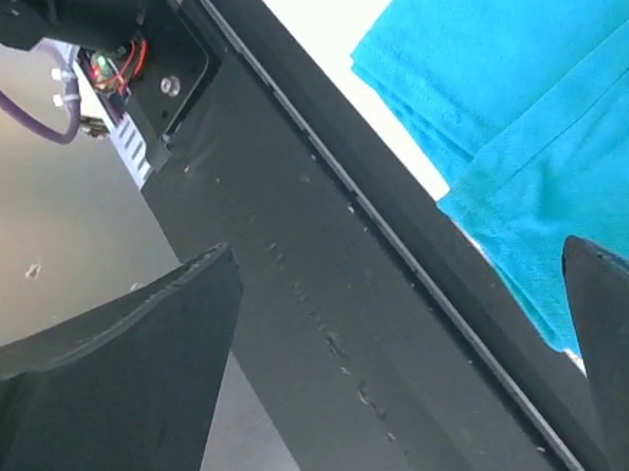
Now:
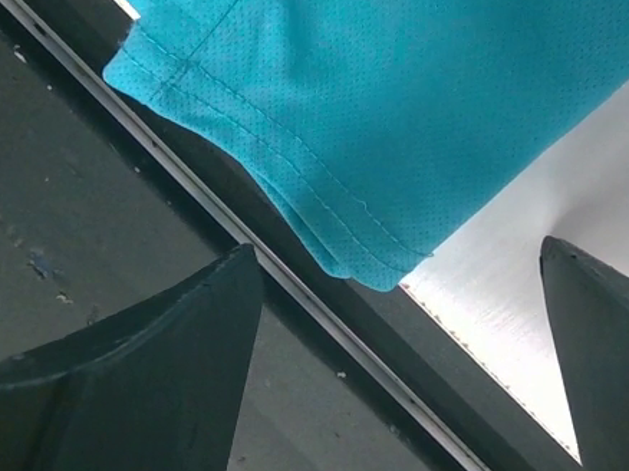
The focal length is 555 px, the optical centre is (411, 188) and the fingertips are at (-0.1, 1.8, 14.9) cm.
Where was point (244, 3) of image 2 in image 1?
[522, 173]
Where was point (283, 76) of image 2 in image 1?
[534, 217]
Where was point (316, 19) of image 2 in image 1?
[558, 186]
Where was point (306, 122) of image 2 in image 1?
[543, 246]
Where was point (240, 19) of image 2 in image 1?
[517, 181]
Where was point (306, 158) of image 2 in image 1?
[541, 268]
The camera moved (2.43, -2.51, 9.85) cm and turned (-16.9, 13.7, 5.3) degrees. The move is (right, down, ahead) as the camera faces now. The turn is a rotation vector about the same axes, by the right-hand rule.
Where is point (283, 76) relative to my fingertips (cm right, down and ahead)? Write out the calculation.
In image 1: (534, 217)
Lens distortion: small
Without the rotation = (534, 217) rotated by (16.9, -13.7, -5.3) degrees = (395, 46)
Shift in x = 395 - 283 = 112 px
Pixels from centre = 395 - 411 = -16 px
Depth = (focal length * move right - pixels from centre * move ahead) / shift = (555 * 2.43 - (-16) * 9.85) / 112 = (1348.65 - (-157.6)) / 112 = 1506.25 / 112 = 13.4 cm
Right of the camera = (x - centre x) * depth / focal length = (283 - 411) * 13.4 / 555 = -3.1 cm
Down from the camera = (y - centre y) * depth / focal length = (76 - 188) * 13.4 / 555 = -2.7 cm
Offset = (right, down, depth) - fingertips = (-3.1, -2.7, 13.4) - (-0.1, 1.8, 14.9) = (-3.0, -4.5, -1.5) cm
Between the fingers? no
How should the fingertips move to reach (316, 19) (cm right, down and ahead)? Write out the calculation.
In image 1: (558, 186)
Lens distortion: small
Without the rotation = (558, 186) rotated by (16.9, -13.7, -5.3) degrees = (416, 12)
Shift in x = 416 - 316 = 100 px
Pixels from centre = 416 - 411 = 5 px
Depth = (focal length * move right - pixels from centre * move ahead) / shift = (555 * 2.43 - 5 * 9.85) / 100 = (1348.65 - 49.25) / 100 = 1299.4 / 100 = 13.0 cm
Right of the camera = (x - centre x) * depth / focal length = (316 - 411) * 13.0 / 555 = -2.2 cm
Down from the camera = (y - centre y) * depth / focal length = (19 - 188) * 13.0 / 555 = -4.0 cm
Offset = (right, down, depth) - fingertips = (-2.2, -4.0, 13.0) - (-0.1, 1.8, 14.9) = (-2.1, -5.8, -1.9) cm
Between the fingers? no
